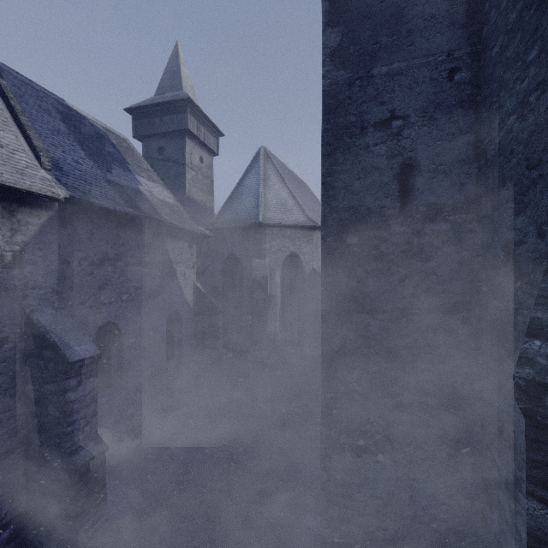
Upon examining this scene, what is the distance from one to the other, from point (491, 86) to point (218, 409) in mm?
12229

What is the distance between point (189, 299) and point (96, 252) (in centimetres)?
455

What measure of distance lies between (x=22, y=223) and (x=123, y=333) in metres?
3.91

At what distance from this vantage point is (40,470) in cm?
521

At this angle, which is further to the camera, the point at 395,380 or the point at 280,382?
the point at 280,382

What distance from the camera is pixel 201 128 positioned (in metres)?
16.9

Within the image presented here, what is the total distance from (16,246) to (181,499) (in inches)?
252

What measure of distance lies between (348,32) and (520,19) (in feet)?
8.64

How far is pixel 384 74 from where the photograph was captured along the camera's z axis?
4684 millimetres

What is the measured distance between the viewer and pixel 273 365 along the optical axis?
37.8 feet

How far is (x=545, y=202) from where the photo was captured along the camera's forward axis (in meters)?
2.75

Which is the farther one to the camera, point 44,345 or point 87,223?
point 87,223

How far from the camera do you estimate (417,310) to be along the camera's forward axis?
445 centimetres

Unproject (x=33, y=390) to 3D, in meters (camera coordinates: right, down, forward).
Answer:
(-4.57, 2.21, 5.21)

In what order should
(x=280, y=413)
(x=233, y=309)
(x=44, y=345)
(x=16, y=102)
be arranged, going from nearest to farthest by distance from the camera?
(x=44, y=345), (x=16, y=102), (x=280, y=413), (x=233, y=309)

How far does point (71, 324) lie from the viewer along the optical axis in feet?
18.5

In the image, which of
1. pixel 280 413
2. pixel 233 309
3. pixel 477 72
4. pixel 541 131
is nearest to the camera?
pixel 541 131

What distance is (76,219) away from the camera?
6.73m

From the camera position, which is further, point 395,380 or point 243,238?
point 243,238

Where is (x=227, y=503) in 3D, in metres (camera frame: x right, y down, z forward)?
(-1.07, 5.25, 6.28)

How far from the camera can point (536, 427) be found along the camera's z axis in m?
1.52

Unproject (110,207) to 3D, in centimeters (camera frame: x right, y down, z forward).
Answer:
(-420, -171, 705)

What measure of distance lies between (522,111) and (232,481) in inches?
356
